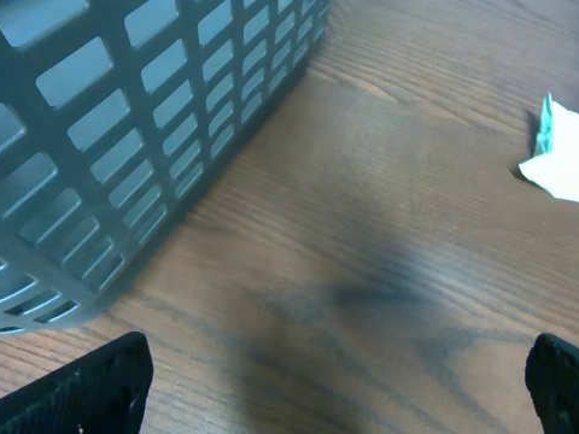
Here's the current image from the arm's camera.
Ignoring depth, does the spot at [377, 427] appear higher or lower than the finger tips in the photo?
The spot at [377, 427] is lower in the photo.
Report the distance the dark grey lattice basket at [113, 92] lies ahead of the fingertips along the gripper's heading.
8.8 cm.
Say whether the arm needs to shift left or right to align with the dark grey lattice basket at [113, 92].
I'm going with left.
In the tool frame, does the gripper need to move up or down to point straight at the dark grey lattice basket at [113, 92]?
You'd move up.
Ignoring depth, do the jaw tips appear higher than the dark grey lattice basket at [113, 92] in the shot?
No.
